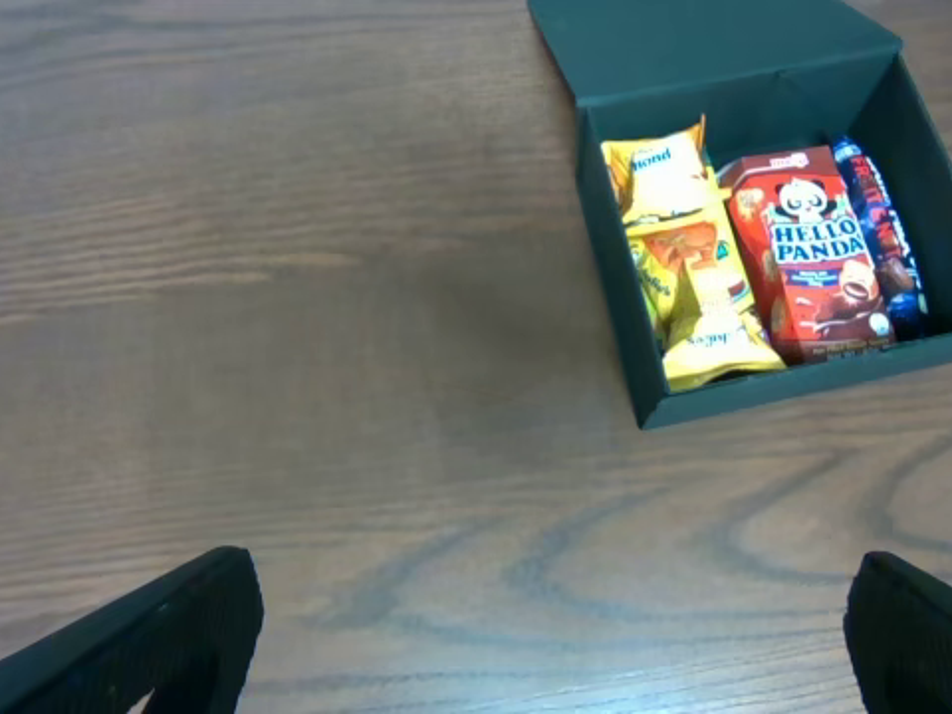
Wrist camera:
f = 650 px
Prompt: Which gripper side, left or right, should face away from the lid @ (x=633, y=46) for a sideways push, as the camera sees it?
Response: left

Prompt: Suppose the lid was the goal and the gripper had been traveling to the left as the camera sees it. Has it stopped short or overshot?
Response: overshot

